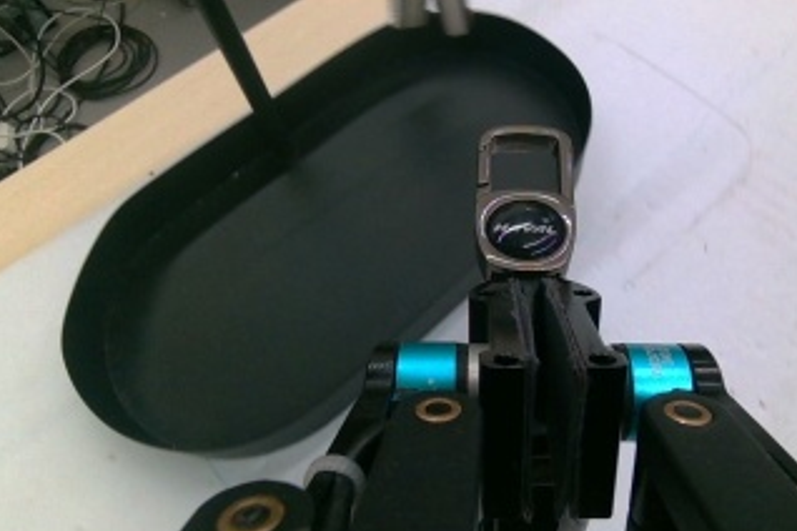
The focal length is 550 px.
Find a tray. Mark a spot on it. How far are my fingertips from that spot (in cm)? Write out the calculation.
Where the fingertips would meet: at (522, 334), depth: about 11.4 cm
Tray: at (259, 286), depth: about 28.9 cm
Forward = object depth - fingertip depth = 28.9 - 11.4 = 17.5 cm
Right of the fingertips: about -12.5 cm
Down from the fingertips: about -1.4 cm
Distance = sqrt(forward^2 + right^2 + down^2) = sqrt(17.5^2 + (-12.5)^2 + (-1.4)^2) = 21.6 cm
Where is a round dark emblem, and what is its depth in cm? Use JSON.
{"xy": [522, 229], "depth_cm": 13.1}
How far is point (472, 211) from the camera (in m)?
0.304
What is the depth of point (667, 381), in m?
0.083
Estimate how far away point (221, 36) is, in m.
0.236
